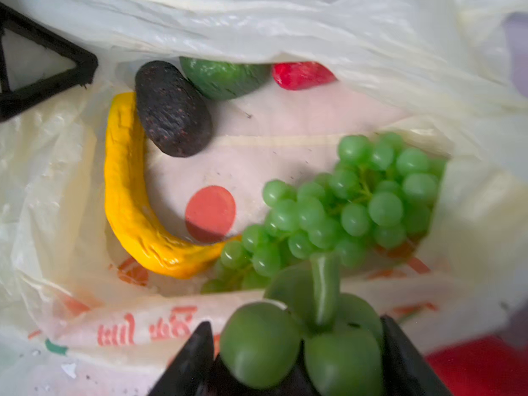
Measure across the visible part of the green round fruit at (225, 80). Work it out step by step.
True size ≈ 6.4 cm
Endpoints: (186, 77), (264, 84)
Size in pixels = √((264 - 186)² + (84 - 77)²) = 78 px
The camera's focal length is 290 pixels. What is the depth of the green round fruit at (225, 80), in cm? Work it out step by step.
Depth = focal length × true size / size in pixels = 290 × 6.4 / 78 = 23.8 cm
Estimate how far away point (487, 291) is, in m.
0.114
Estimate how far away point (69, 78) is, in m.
0.201
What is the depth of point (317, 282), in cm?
8.1
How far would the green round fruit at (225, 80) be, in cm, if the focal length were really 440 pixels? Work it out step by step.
Depth = focal length × true size / size in pixels = 440 × 6.4 / 78 = 36.1 cm
